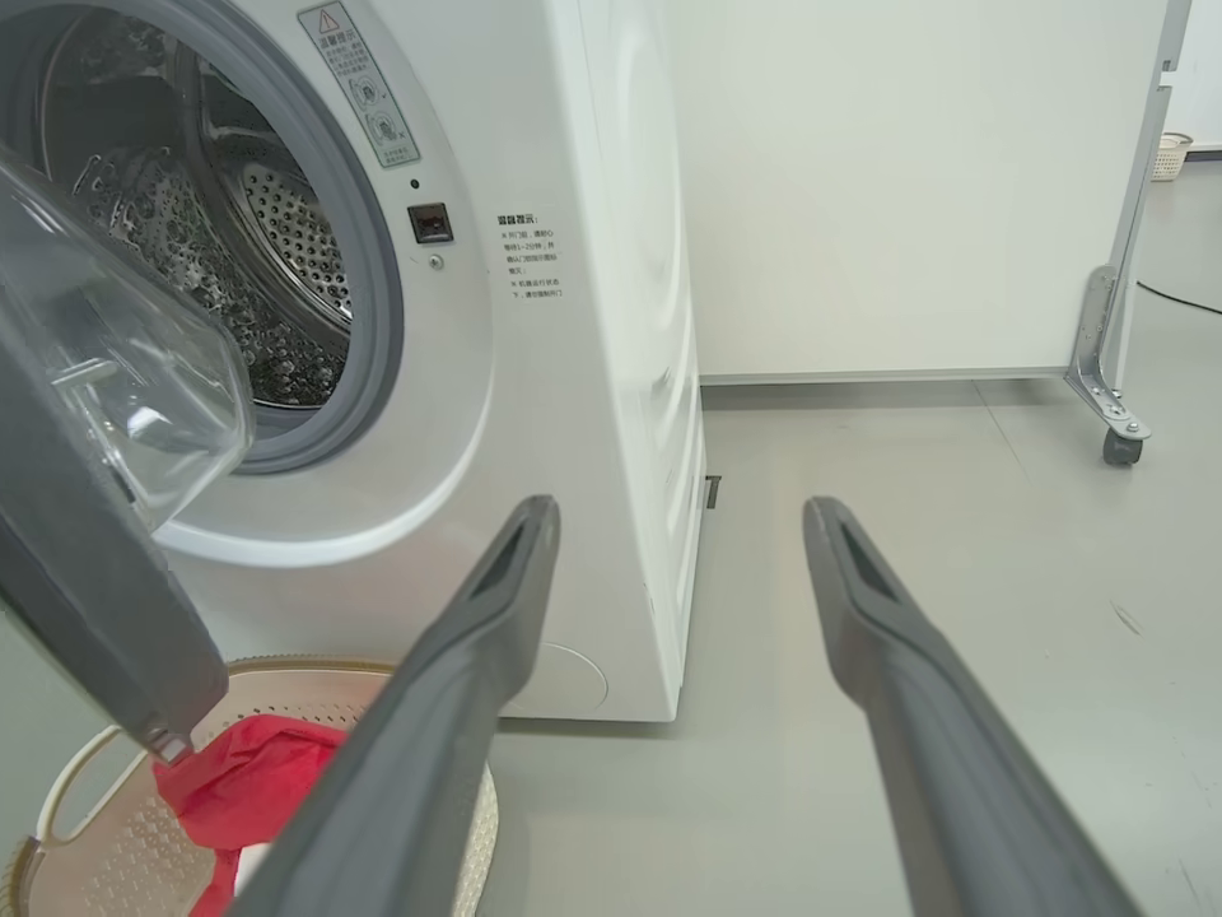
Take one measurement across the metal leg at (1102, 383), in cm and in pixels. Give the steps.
Actual size ≈ 23.5 cm
Opposite edges: (1084, 298), (1120, 464)
Size in pixels = √((1120 − 1084)² + (464 − 298)²) = 170 px
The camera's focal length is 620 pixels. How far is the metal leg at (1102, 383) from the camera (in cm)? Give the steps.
Distance from the camera = focal length × actual size / size in pixels = 620 × 23.5 / 170 = 85.7 cm
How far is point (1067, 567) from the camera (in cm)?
68.4
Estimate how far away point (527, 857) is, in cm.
49.2
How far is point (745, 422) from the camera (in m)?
1.037
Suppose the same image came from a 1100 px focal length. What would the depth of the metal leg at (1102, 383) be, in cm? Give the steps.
Distance from the camera = focal length × actual size / size in pixels = 1100 × 23.5 / 170 = 152.1 cm
